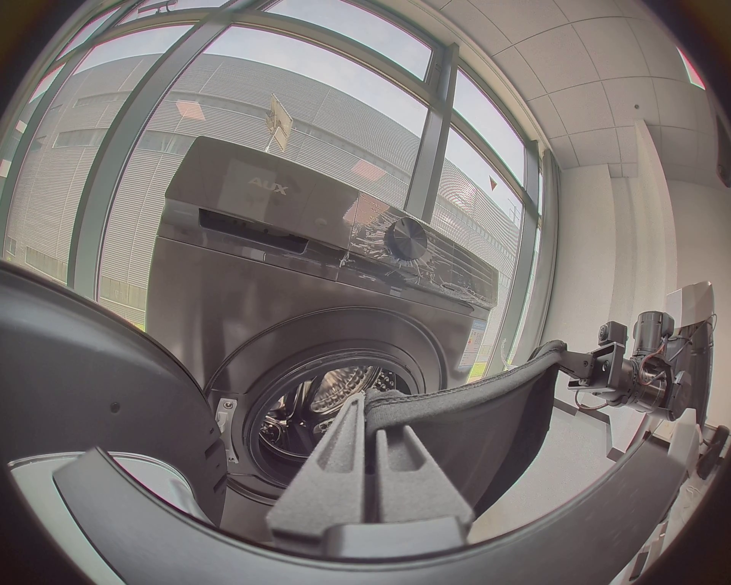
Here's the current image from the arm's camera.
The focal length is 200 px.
How far is point (438,135) from where the picture was taken, in centimeters? A rough figure will do. Answer: 92 centimeters
Check which of point (431,369) and point (247,171) is farther from the camera. Answer: Point (431,369)
Please report the distance between the lens and point (418,354). Report lengths in centimeters. A rough figure will do. Answer: 34 centimeters
the depth at point (255,415), in centimeters? A rough figure will do. Answer: 22 centimeters
Which one is farther, camera-wise: point (422,324) or point (304,217)? Answer: Point (422,324)
What distance is there between point (431,369) and point (422,324), in centimeters? A rough figure will do. Answer: 11 centimeters
Estimate, in the real 3D scene, the distance from point (247,171) to point (438,135). Report lengths in centimeters. A rough figure will do. Answer: 121 centimeters
How far is point (304,217) located from point (418,354), in centimeters? A rough figure will do. Answer: 28 centimeters
